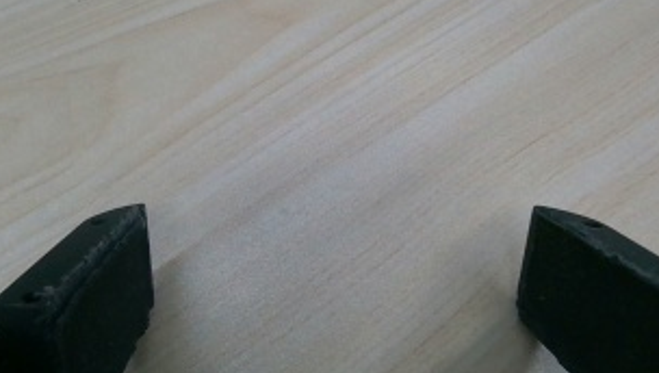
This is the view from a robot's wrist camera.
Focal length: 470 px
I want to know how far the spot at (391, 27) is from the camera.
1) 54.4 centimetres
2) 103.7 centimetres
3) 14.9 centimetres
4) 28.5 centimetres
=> 3
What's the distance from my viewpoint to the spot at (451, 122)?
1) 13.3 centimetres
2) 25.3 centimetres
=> 1
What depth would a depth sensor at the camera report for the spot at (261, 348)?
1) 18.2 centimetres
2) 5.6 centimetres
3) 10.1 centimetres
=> 3
